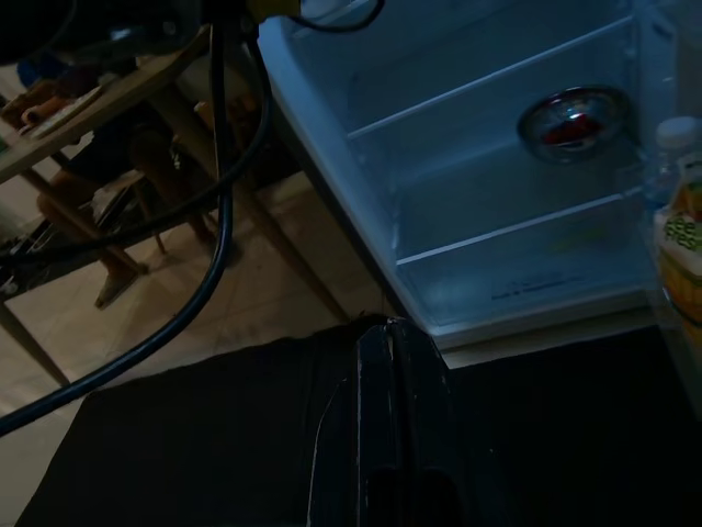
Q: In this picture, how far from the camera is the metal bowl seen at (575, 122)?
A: 71.6 centimetres
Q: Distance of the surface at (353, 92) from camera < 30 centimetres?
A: No
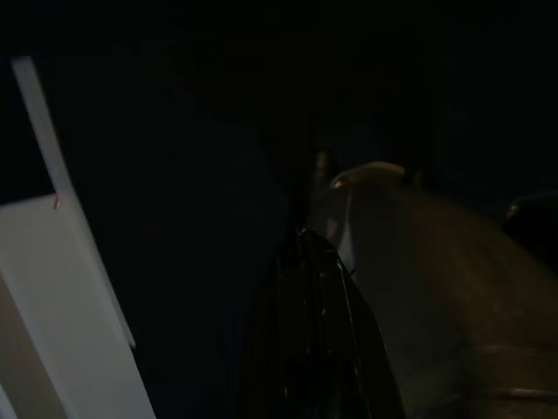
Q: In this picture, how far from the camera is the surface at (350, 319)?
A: 7.9 centimetres
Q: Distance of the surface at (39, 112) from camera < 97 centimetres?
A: Yes
